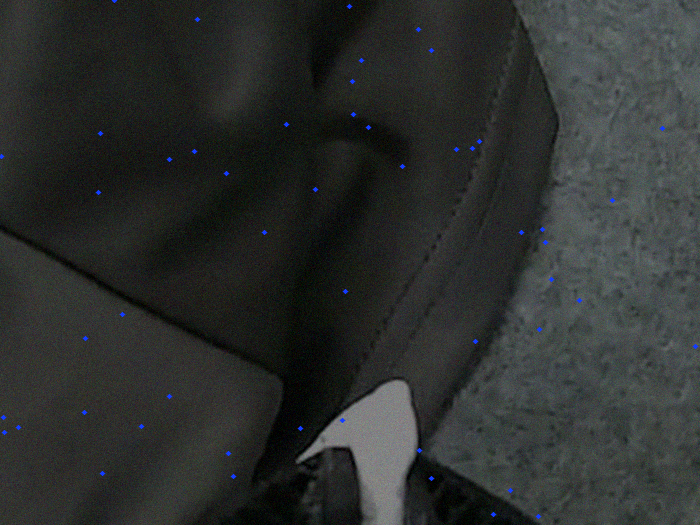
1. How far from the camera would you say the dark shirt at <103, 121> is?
Looks like 13.6 cm.
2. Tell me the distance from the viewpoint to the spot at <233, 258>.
Roughly 15.8 cm from the viewpoint.
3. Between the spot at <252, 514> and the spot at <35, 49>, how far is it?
Roughly 6.1 cm in a straight line.
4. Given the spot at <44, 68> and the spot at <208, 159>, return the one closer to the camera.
Going with the spot at <44, 68>.
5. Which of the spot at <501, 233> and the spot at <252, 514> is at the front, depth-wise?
The spot at <252, 514>.
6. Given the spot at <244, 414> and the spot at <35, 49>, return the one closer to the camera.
The spot at <35, 49> is nearer the lens.
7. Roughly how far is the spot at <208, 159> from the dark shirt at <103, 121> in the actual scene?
1.8 cm
